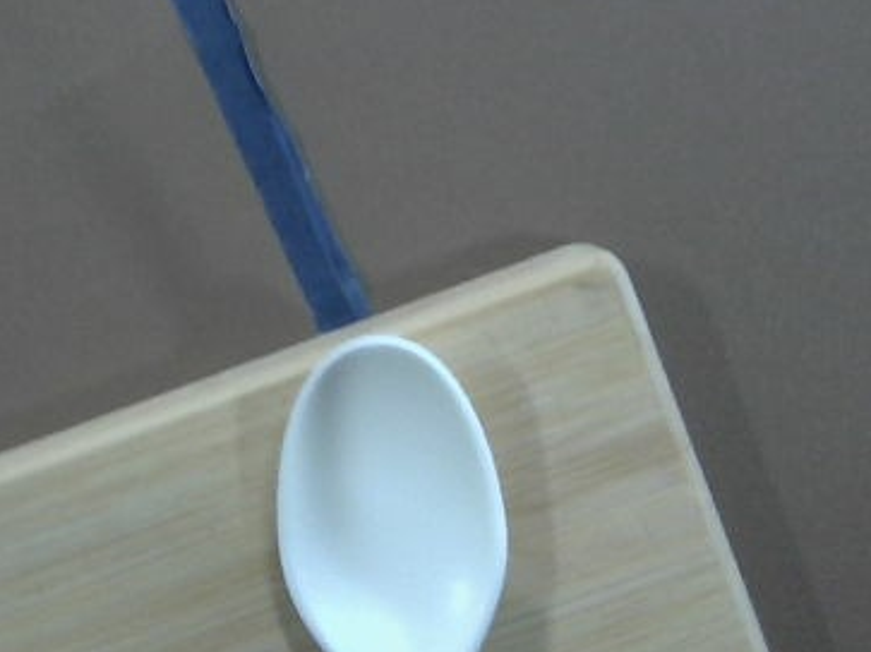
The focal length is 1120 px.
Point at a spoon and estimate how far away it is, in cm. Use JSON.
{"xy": [392, 511], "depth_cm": 16.3}
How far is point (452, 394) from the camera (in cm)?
16.0
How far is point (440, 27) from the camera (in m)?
0.188
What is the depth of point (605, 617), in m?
0.171
